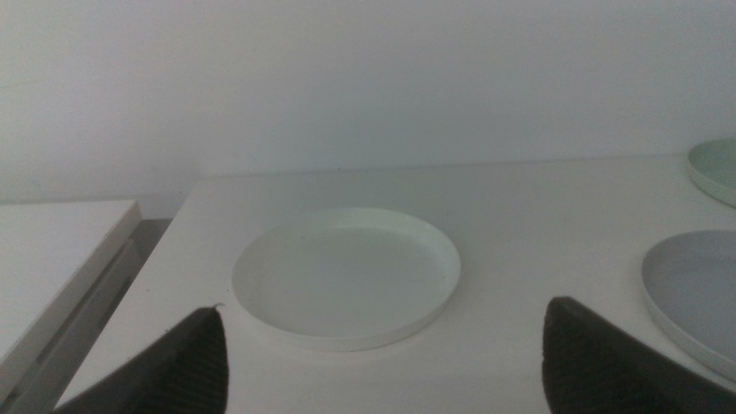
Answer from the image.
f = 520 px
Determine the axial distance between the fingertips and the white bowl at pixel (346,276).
28.2 cm
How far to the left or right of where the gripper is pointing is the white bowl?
left by 2.2 cm
